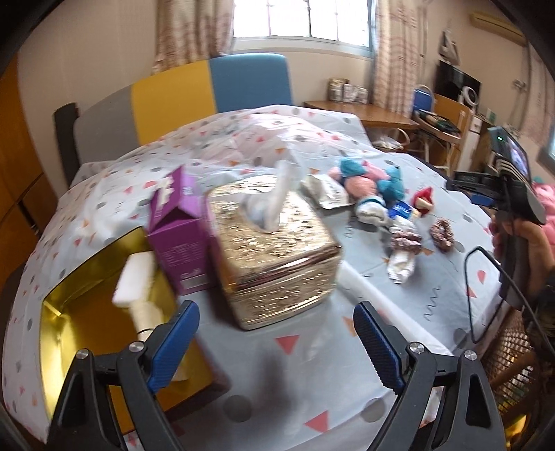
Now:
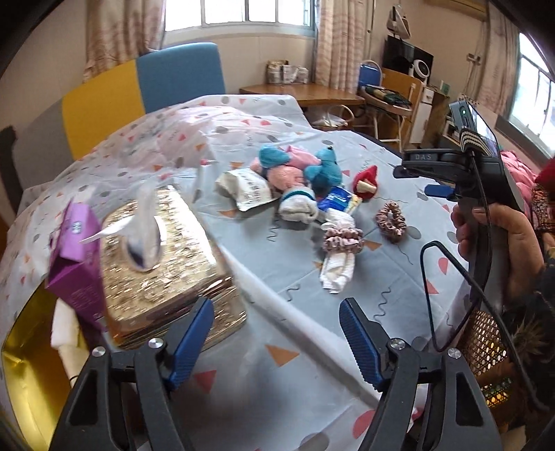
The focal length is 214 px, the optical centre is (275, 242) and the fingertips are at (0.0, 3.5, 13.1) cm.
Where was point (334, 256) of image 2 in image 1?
[400, 253]
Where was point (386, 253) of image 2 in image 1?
[437, 259]
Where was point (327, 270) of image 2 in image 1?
[394, 264]
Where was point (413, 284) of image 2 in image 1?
[457, 287]
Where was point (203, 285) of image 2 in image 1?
[324, 248]
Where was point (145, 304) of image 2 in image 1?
[270, 257]
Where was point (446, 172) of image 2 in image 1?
[485, 192]
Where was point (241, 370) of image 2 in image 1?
[319, 337]
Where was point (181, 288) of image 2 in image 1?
[305, 248]
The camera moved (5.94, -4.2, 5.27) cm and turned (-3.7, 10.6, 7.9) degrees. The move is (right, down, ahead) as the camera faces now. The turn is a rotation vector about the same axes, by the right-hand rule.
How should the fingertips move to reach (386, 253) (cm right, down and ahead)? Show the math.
Match in image 1: (437, 259)
Lens distortion: too large to triangulate
Depth ≈ 28.6 cm
Right of the camera ≈ 16.4 cm
Down from the camera ≈ 1.7 cm
From the fingertips = (right, down, depth) − fingertips = (16.4, 1.7, 28.6) − (0.0, 3.5, 13.1) = (16.4, -1.8, 15.5) cm
Is that point where the fingertips would close? no
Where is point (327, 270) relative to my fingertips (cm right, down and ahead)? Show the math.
Match in image 1: (394, 264)
Lens distortion: noticeable, but triangulation still works here
With the camera's turn undone = (394, 264) rotated by (3.7, -10.6, -7.9) degrees = (347, 236)
Parallax in y = 236 − 270 = -34 px
Pixels from centre = 236 − 242 = -6 px
Depth = (focal length × move down − pixels from centre × move ahead) ÷ parallax = (214 × (-4.2) − (-6) × 5.27) ÷ (-34) = (-898.8 − (-31.62)) ÷ (-34) = -867.18 ÷ (-34) = 25.5 cm
Right of the camera ≈ 6.4 cm
Down from the camera ≈ 3.5 cm
From the fingertips = (right, down, depth) − fingertips = (6.4, 3.5, 25.5) − (0.0, 3.5, 13.1) = (6.4, 0.0, 12.4) cm
Is that point where the fingertips would close? no
